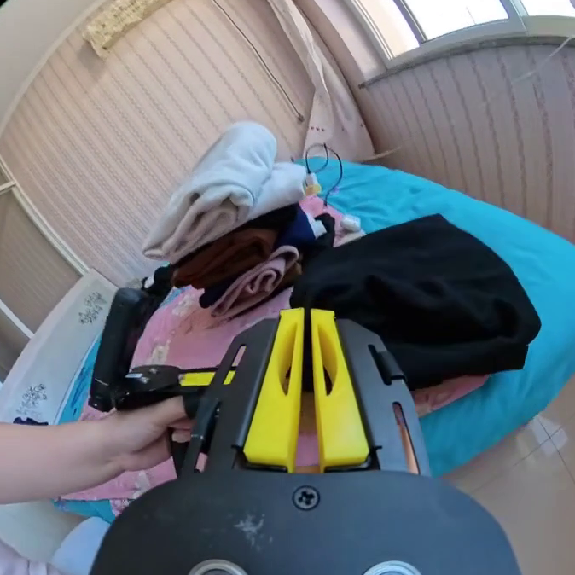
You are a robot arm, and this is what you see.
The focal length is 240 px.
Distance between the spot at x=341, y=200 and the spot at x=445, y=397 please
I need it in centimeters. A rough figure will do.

65 cm.

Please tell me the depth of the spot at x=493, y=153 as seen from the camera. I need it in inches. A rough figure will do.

28 in.

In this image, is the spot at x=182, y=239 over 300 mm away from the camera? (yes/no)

Yes.

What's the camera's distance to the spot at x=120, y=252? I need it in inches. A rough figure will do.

81 in.

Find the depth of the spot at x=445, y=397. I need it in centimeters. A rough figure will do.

21 cm.

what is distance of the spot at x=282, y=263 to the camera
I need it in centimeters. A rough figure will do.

51 cm.

